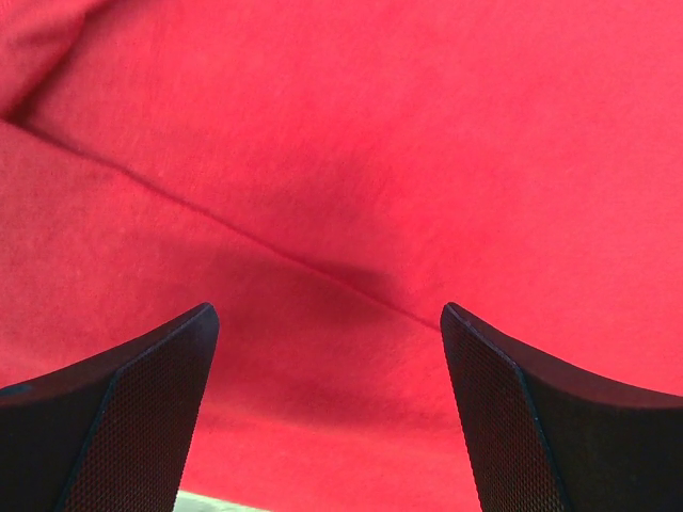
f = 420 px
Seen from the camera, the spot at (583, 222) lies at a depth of 17.8 cm.
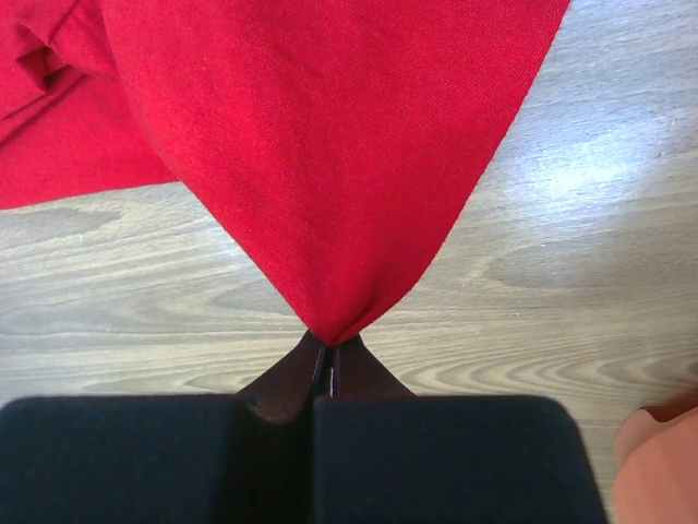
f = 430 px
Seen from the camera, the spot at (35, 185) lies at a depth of 23.6 cm.
